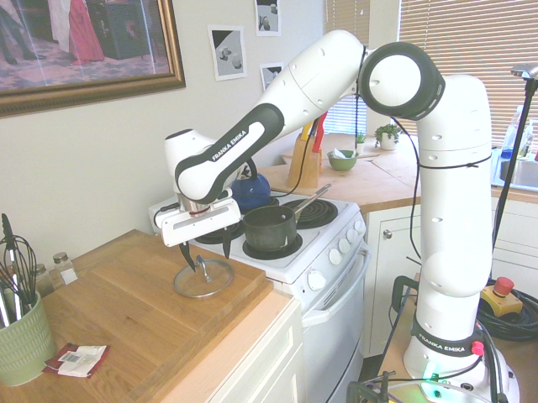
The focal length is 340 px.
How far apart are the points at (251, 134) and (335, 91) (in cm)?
16.2
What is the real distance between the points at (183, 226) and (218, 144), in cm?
27.3
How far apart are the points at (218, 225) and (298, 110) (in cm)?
37.9
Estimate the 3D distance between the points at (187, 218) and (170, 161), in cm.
14.5
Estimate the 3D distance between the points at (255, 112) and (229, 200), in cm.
29.8
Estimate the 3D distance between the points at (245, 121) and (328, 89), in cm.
15.1
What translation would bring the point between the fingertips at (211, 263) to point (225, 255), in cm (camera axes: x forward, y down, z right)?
0.1, -2.0, 3.7
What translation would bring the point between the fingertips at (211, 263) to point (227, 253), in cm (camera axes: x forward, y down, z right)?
0.2, -2.6, 4.2
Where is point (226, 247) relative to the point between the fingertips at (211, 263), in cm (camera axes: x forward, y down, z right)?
-0.5, -4.3, 4.0
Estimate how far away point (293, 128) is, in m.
0.622
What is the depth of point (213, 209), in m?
0.831
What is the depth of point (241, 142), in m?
0.605
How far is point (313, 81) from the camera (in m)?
0.566
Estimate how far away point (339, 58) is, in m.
0.545
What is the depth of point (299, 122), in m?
0.613
